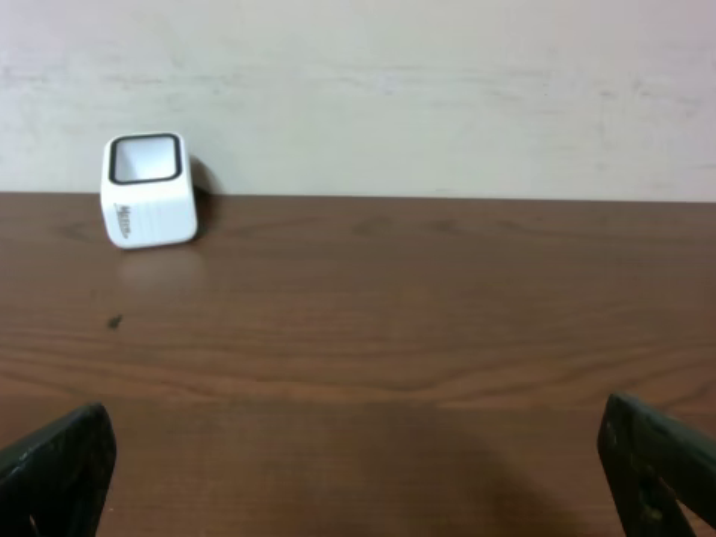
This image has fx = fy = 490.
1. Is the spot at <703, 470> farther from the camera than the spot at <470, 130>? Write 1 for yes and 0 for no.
0
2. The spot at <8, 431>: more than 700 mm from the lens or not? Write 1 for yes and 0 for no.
0
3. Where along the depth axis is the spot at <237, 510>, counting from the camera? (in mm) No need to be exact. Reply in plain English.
About 256 mm.
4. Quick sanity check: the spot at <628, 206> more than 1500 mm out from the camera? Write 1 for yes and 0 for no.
0
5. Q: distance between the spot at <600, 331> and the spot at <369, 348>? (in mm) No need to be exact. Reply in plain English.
Just about 189 mm.
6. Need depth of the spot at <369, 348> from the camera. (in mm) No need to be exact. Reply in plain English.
Close to 369 mm.
